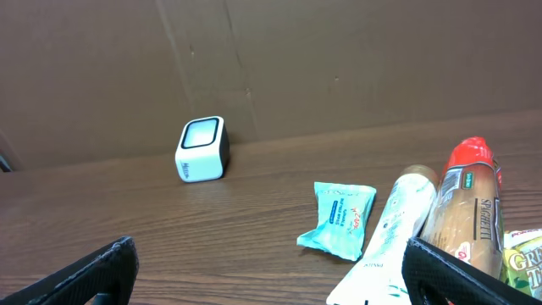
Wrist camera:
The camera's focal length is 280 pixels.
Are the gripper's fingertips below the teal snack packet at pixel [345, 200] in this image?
Yes.
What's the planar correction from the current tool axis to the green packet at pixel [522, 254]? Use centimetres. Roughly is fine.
21 cm right and 10 cm down.
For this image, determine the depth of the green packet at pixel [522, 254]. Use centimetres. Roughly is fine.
23 cm.
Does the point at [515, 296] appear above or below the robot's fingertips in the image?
Below.
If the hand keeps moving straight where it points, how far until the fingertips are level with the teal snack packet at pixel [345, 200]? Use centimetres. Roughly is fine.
22 cm.
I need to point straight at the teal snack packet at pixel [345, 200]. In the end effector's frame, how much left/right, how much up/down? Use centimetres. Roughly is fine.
10 cm right and 13 cm down.
